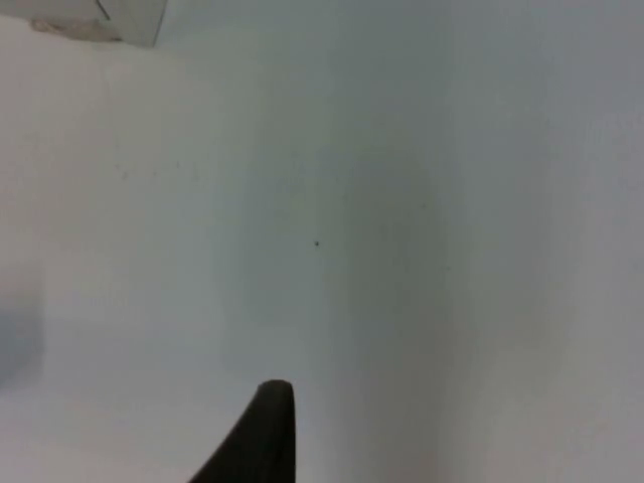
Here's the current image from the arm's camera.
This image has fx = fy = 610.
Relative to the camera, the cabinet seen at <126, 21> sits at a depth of 33cm.
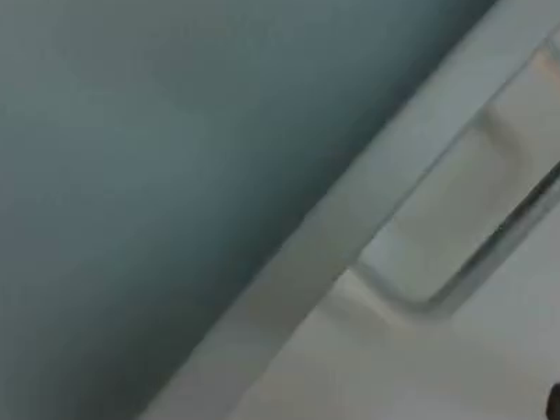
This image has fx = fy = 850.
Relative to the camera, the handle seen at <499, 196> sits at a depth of 22cm.
